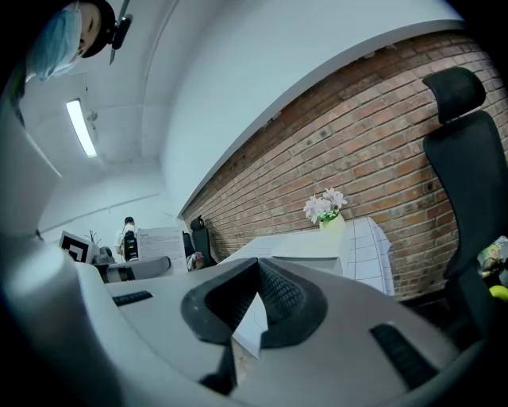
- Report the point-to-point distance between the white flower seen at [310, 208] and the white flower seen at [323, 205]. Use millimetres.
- around 59 mm
